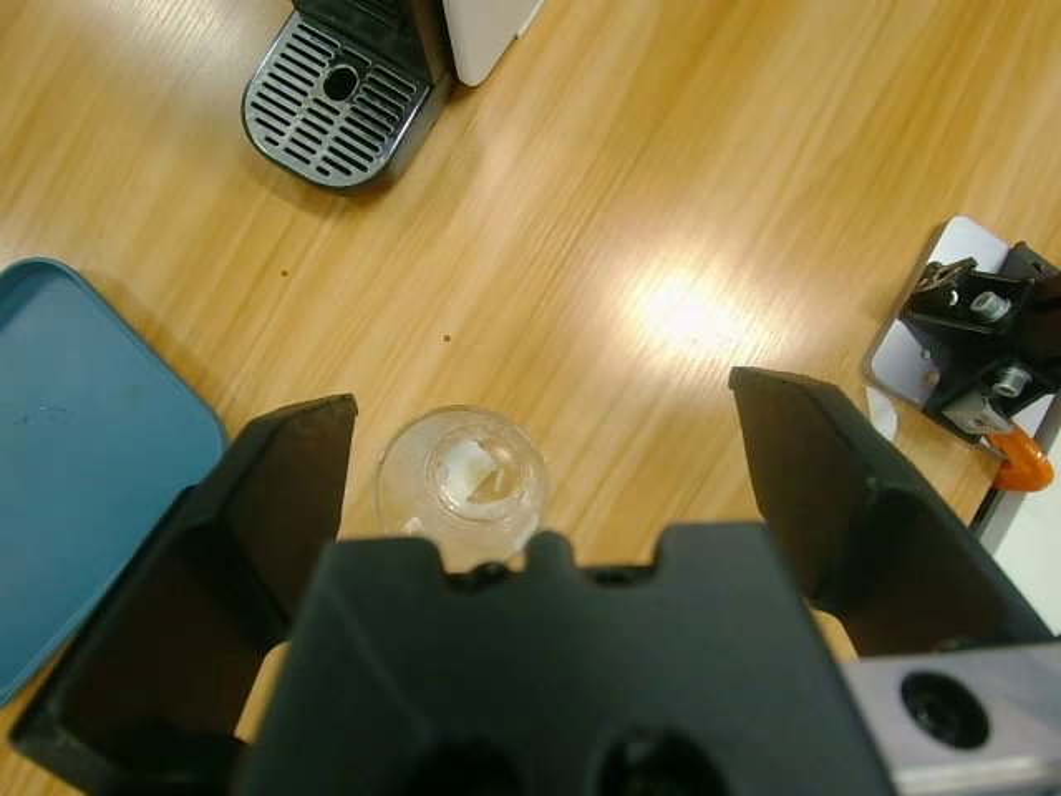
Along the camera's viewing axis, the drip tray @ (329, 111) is 0.26 m out.
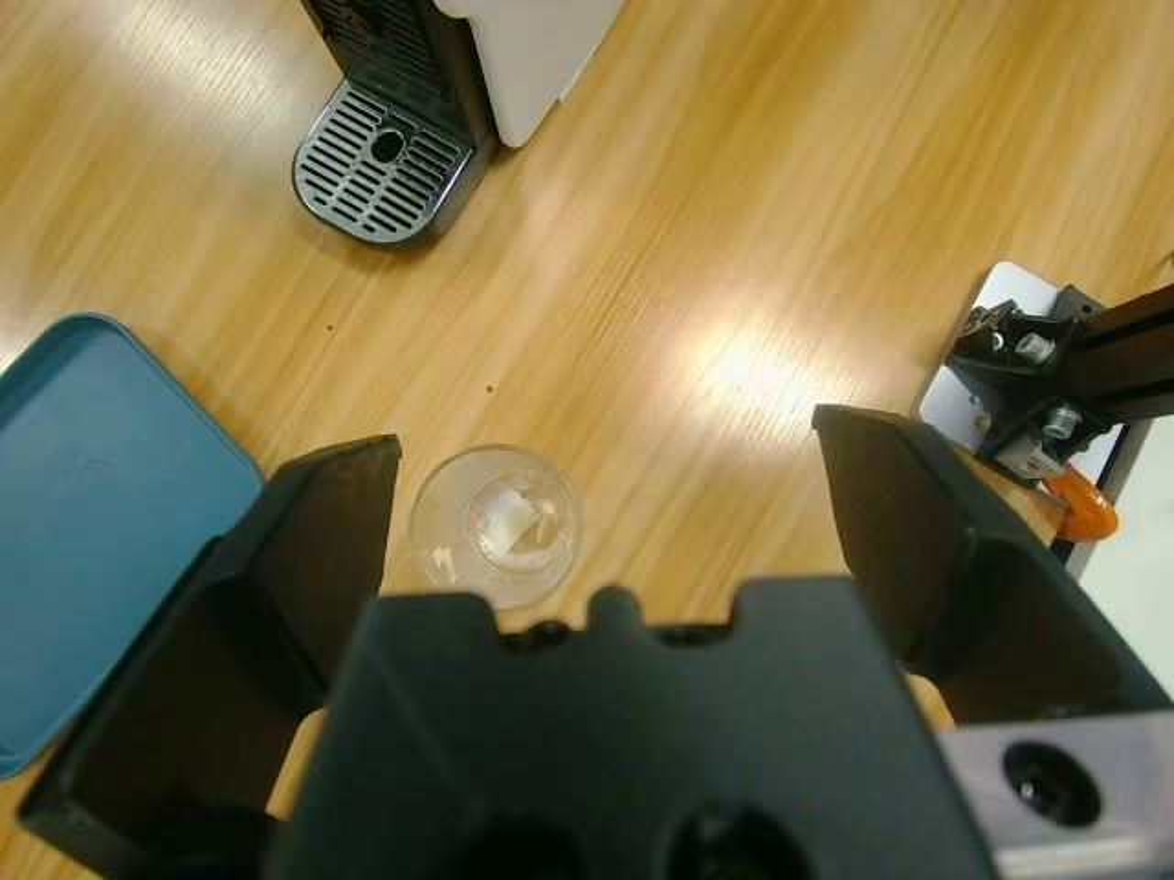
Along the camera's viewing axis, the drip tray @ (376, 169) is 0.30 m out.
